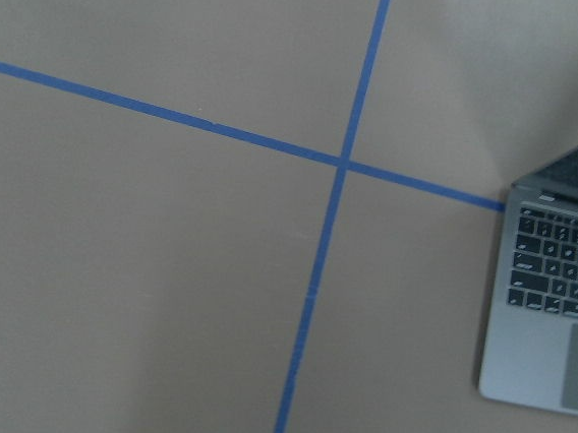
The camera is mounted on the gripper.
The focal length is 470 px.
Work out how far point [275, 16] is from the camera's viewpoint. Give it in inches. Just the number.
18.6

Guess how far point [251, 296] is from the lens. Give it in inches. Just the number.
17.6

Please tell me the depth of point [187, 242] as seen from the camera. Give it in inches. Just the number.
17.7

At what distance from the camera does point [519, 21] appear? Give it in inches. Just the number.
19.0

